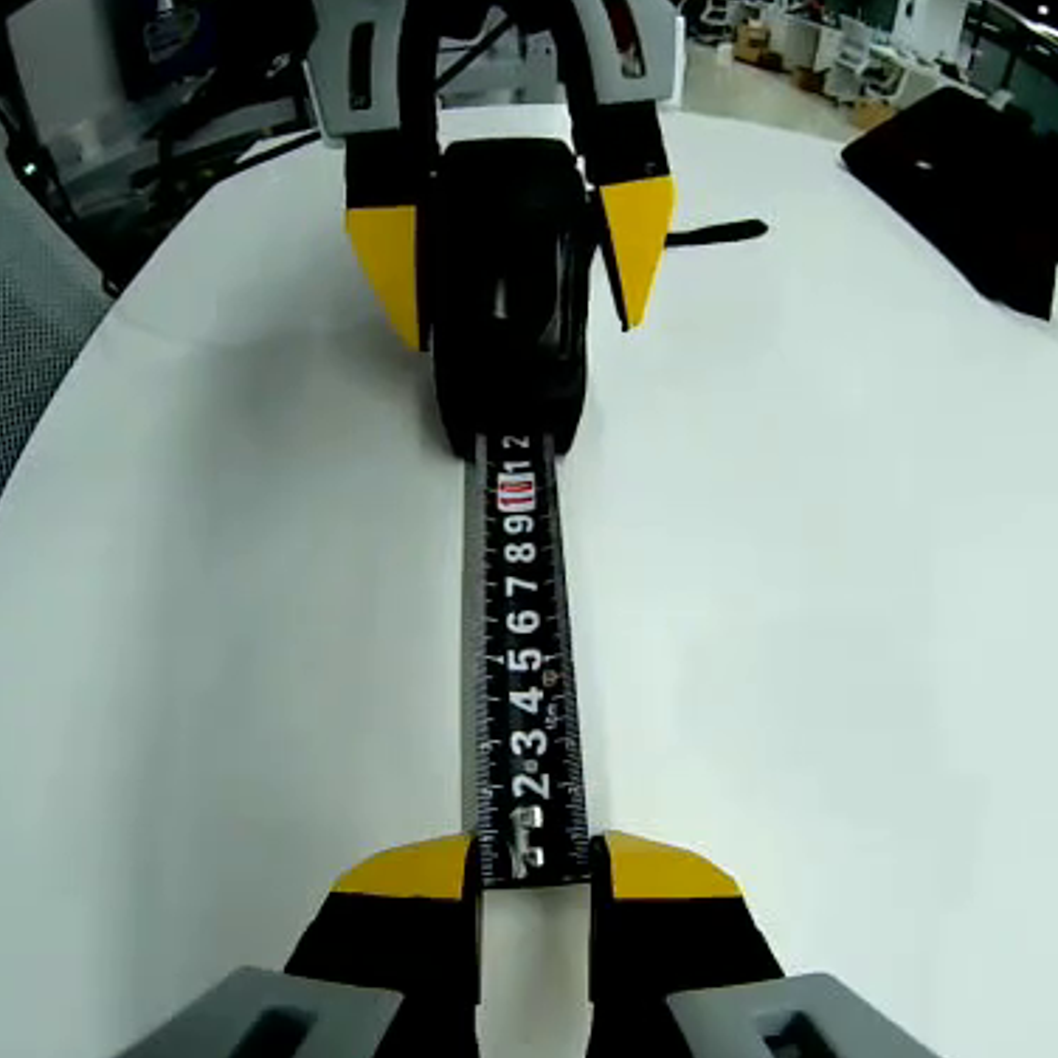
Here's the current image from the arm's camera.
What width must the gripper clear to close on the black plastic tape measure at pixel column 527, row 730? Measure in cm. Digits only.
2.2
